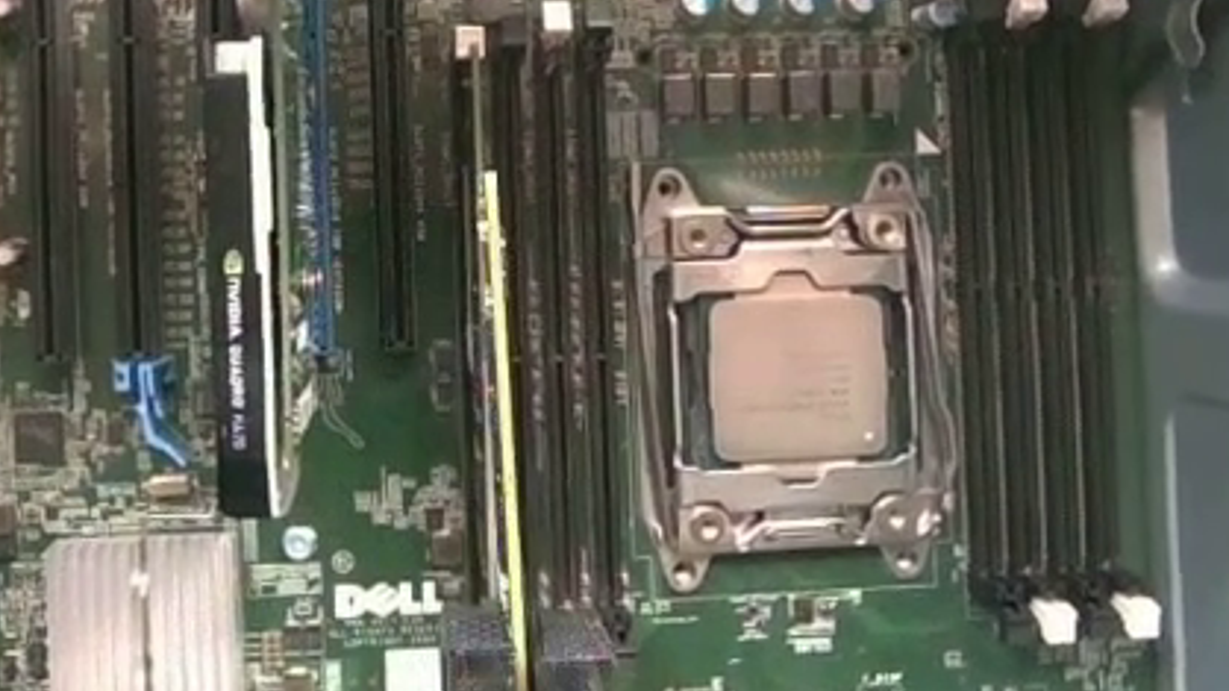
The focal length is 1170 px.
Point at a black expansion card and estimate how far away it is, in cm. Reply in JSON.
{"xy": [248, 289], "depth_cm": 21.3}
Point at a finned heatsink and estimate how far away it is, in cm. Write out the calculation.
Location: (142, 621)
Opposite edges: (44, 631), (241, 622)
Span in the image = √((241 - 44)² + (631 - 622)²) = 197 px
True span ≈ 4.5 cm
Depth = focal length · true span / span in the image = 1170 · 4.5 / 197 = 26.7 cm
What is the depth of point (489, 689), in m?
0.139
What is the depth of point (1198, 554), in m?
0.276
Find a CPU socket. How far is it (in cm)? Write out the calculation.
Location: (795, 377)
Opposite edges: (781, 208), (804, 548)
Span in the image = √((804 - 781)² + (548 - 208)²) = 341 px
True span ≈ 8.3 cm
Depth = focal length · true span / span in the image = 1170 · 8.3 / 341 = 28.5 cm
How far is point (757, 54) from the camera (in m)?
0.288
